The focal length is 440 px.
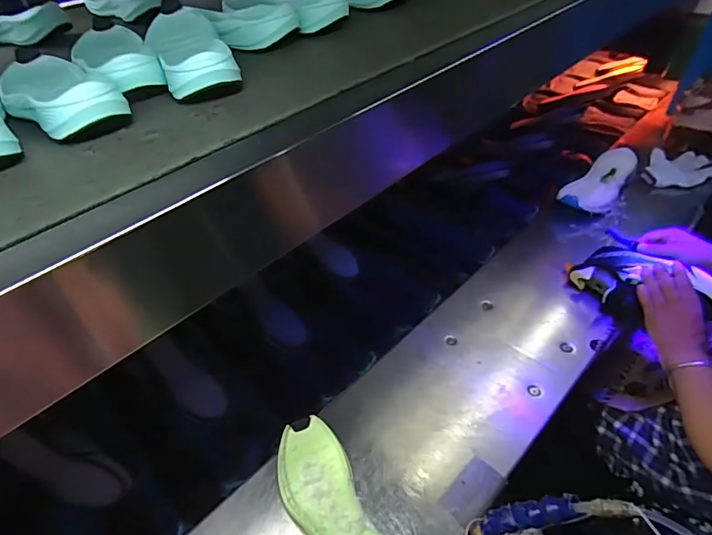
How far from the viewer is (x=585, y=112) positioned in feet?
4.891

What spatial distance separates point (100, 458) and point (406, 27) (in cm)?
71.9

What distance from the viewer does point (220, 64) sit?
43.2cm

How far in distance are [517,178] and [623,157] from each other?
0.240 metres

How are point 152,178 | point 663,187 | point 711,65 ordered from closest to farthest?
1. point 152,178
2. point 663,187
3. point 711,65

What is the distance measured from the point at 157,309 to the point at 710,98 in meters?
1.293

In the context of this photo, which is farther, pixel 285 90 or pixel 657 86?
pixel 657 86

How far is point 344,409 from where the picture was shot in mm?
652

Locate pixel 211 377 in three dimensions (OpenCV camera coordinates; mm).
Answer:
(-247, 186, 726)

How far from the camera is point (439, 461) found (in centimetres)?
58.4

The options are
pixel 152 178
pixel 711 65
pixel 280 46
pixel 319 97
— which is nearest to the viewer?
pixel 152 178

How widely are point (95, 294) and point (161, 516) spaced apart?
32.8cm

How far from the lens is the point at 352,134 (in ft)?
2.905

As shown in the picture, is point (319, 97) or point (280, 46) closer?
point (319, 97)

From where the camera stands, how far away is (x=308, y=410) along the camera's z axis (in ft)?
2.422

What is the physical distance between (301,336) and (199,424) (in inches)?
8.84

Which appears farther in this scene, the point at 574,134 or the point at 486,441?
the point at 574,134

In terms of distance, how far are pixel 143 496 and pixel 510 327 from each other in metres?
0.633

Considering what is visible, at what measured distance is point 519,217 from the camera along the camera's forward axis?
1.082 meters

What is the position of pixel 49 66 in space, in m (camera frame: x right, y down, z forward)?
(-0.345, -0.224, 0.483)

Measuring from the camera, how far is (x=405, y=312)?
2.725ft

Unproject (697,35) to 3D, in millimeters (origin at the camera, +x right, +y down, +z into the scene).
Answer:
(854, -580, 1218)

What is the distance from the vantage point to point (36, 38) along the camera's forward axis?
24.02 inches
